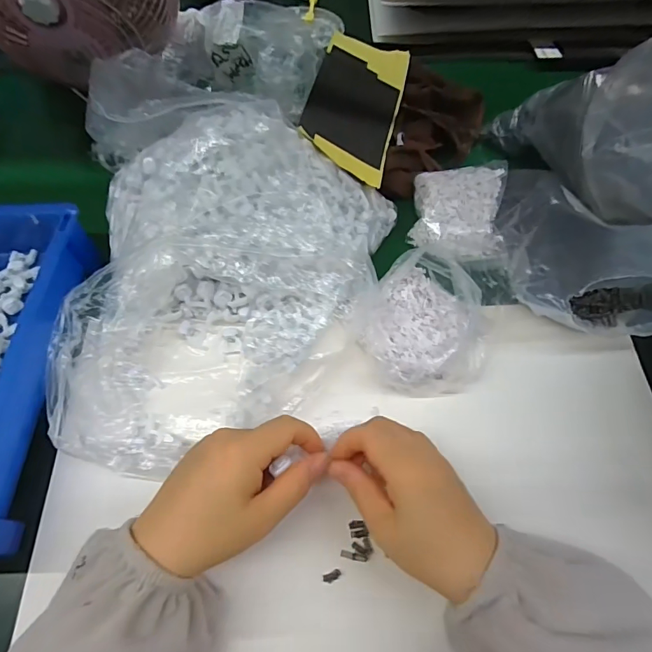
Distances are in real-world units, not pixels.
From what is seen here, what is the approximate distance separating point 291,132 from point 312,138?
29 millimetres

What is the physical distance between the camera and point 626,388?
37.7cm

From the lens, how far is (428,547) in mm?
244

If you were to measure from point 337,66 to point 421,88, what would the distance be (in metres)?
0.11

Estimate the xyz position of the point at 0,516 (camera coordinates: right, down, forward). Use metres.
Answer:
(-0.239, 0.140, 0.308)

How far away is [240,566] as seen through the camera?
294 millimetres

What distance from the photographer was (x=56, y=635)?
21.5 cm

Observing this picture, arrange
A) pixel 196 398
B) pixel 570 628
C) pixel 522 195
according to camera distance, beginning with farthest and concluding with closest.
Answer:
1. pixel 522 195
2. pixel 196 398
3. pixel 570 628

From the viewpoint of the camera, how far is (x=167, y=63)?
466mm

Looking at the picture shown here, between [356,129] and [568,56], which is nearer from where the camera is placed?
[356,129]

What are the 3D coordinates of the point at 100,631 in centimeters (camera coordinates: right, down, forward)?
(-11.4, 15.4, 21.2)

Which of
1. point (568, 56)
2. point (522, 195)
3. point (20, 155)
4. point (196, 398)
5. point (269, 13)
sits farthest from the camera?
point (20, 155)

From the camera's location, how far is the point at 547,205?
0.37 meters

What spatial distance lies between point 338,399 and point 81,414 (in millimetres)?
210

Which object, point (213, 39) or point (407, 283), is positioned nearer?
point (407, 283)

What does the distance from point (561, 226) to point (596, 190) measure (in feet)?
0.17

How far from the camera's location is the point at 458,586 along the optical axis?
0.780ft

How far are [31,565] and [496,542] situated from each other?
0.33 meters

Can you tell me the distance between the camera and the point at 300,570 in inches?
11.99

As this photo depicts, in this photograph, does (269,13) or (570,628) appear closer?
(570,628)

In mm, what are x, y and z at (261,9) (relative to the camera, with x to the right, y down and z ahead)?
(-75, -365, 484)

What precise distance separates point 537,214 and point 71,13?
493 millimetres

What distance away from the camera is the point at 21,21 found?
1.392 feet
